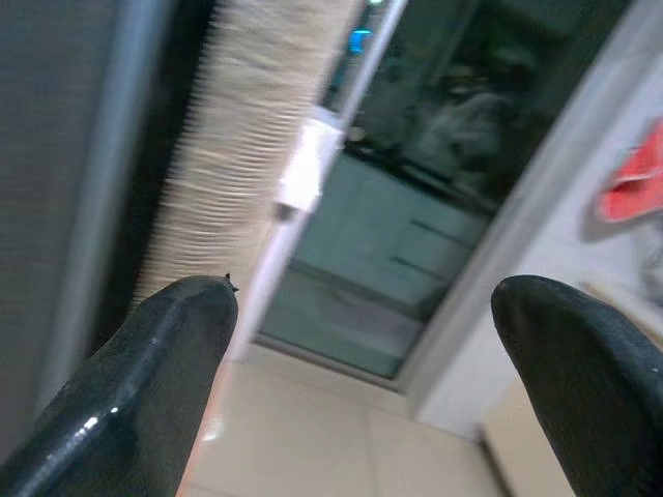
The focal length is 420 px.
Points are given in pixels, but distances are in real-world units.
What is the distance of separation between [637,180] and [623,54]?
0.31 metres

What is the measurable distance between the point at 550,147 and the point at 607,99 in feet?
0.52

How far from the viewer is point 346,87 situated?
991 millimetres

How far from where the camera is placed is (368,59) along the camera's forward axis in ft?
3.20

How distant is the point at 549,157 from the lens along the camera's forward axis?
105.1cm

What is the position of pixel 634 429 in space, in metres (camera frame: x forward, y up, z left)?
(0.058, -0.025, -0.041)

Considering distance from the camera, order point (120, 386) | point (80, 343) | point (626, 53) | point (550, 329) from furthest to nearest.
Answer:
1. point (626, 53)
2. point (80, 343)
3. point (550, 329)
4. point (120, 386)

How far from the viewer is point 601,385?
6.4 centimetres

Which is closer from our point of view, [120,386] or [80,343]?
[120,386]

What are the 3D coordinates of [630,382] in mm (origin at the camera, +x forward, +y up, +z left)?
(60, -19, -42)

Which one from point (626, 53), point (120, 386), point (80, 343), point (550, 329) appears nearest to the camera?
point (120, 386)

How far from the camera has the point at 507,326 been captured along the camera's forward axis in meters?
0.09

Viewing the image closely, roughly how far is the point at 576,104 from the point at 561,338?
3.810 feet

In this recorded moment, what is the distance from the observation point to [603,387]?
2.52 inches

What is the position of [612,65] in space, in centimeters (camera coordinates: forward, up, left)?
(99.4, 44.4, -65.6)

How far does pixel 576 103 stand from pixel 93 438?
1218mm

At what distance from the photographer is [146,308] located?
0.234ft

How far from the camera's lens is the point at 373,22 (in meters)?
0.97

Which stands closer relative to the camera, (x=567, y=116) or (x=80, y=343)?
(x=80, y=343)

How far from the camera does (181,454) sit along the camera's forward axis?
7.2 centimetres

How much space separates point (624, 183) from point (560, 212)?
144 millimetres

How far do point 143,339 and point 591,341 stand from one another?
0.07 meters
